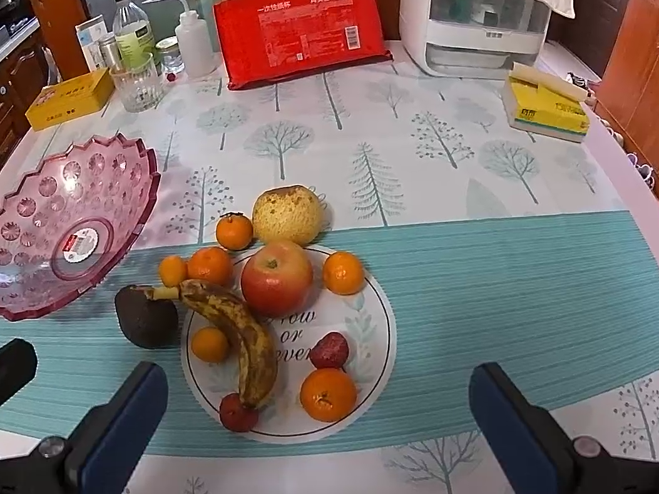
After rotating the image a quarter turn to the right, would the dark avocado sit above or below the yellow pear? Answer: above
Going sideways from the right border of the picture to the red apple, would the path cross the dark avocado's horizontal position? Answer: no
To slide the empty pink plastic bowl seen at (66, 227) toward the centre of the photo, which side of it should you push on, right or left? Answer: left
